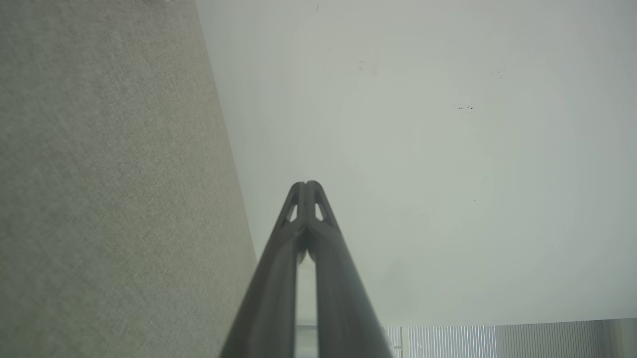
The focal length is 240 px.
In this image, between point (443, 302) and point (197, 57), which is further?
point (443, 302)

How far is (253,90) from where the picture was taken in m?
0.536

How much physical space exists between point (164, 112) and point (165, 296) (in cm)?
15.8

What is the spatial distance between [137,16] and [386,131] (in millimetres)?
512

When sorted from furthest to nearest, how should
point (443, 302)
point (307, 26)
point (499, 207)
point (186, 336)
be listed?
point (443, 302)
point (499, 207)
point (307, 26)
point (186, 336)

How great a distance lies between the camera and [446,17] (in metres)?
0.453

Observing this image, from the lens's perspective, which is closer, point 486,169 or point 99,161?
point 99,161

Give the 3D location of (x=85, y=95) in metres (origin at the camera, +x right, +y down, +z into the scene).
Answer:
(-0.136, -0.045, 0.136)

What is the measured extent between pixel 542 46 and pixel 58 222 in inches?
29.91

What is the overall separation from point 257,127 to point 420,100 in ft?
1.261

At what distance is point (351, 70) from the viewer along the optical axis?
0.510 meters

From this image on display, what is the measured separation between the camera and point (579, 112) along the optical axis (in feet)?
1.798

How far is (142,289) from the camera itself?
178 millimetres

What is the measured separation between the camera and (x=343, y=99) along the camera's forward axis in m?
0.545

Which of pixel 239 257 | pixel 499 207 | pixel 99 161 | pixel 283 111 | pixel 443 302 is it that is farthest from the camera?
pixel 443 302

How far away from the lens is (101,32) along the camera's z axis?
0.472ft

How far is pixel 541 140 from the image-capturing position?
23.57 inches

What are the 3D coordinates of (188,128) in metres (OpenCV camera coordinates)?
(-0.130, -0.044, 0.242)

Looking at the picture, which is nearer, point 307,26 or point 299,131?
point 307,26

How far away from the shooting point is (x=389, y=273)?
908 mm

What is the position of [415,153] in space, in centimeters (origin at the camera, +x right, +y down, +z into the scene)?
(25.1, -4.7, 62.2)

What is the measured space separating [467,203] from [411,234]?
193 millimetres

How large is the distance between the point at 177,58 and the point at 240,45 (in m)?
0.301
